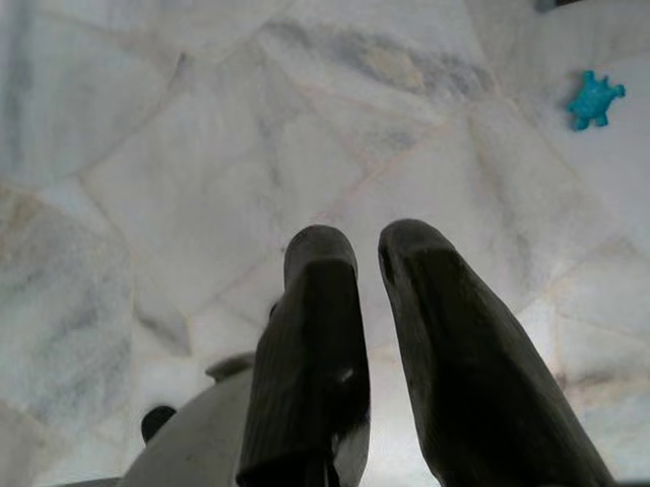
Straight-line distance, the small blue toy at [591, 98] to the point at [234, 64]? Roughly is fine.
roughly 56 centimetres
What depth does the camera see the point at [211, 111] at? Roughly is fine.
roughly 67 centimetres
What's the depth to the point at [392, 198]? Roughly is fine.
roughly 64 centimetres
